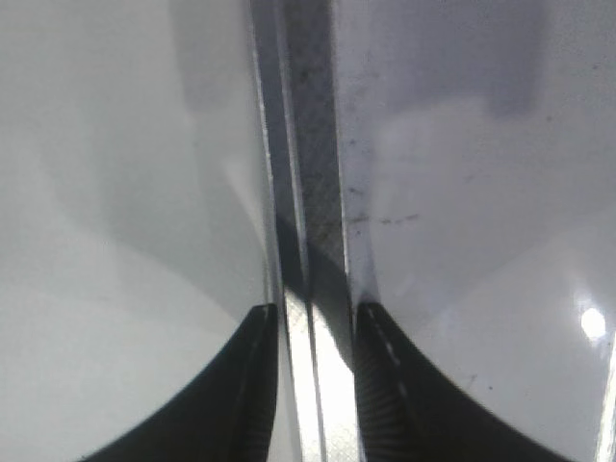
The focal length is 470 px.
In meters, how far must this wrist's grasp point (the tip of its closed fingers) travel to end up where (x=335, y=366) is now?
0.014

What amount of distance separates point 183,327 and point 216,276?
0.017 metres

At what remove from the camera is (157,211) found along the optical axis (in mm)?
112

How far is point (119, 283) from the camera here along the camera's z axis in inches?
4.63

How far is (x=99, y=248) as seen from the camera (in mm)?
114

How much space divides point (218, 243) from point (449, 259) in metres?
0.059

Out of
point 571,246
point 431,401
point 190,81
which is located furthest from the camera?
point 571,246

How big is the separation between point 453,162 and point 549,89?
27mm

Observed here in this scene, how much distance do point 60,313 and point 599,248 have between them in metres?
0.140

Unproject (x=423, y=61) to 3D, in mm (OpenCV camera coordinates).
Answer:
(25, -34, 105)

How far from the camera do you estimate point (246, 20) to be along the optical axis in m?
0.100

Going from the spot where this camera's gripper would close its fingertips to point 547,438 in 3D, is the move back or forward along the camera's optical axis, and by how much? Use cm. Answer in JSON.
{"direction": "forward", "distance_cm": 2.5}

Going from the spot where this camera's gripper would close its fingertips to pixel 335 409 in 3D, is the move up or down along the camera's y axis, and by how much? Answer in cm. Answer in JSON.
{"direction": "down", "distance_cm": 2.3}

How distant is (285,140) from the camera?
108 mm

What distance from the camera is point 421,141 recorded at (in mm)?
111

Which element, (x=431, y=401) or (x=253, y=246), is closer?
(x=431, y=401)

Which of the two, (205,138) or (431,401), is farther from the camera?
(205,138)

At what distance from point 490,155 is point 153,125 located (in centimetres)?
7.9

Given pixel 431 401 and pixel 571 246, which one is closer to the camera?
pixel 431 401

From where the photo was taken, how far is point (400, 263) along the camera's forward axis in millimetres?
121

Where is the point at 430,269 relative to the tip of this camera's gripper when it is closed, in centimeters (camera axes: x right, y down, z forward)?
(3.0, -1.8, 0.3)

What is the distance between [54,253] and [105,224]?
0.56 inches

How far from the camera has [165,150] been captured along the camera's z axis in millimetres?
108

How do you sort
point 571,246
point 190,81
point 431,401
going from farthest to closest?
point 571,246 → point 190,81 → point 431,401

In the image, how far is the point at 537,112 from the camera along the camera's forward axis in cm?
11.2

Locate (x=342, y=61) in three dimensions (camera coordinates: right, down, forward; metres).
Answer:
(0.007, -0.034, 0.103)

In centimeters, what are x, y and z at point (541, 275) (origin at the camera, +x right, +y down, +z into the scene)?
(6.2, 1.6, 12.7)
